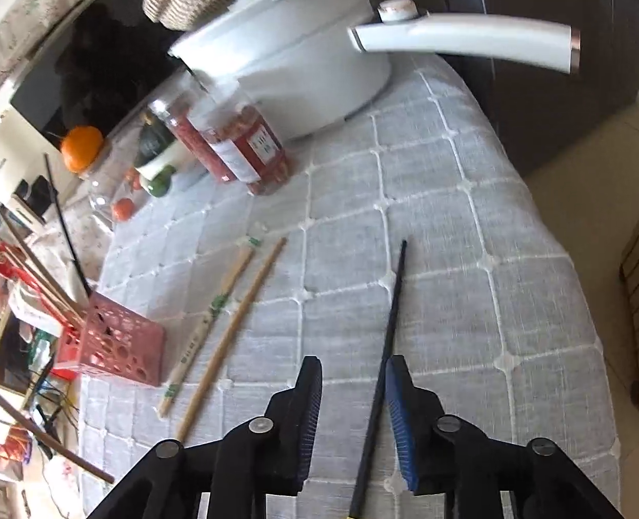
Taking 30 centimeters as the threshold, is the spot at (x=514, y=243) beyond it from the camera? No
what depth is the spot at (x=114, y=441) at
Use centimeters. Approximately 27.2 centimeters
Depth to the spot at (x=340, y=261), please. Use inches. Approximately 9.9 inches
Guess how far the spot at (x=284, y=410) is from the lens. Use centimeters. Approximately 8.6 centimeters
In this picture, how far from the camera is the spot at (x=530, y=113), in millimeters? Approximately 395 millimeters
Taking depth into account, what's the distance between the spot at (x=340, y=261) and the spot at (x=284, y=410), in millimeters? Approximately 173 millimeters
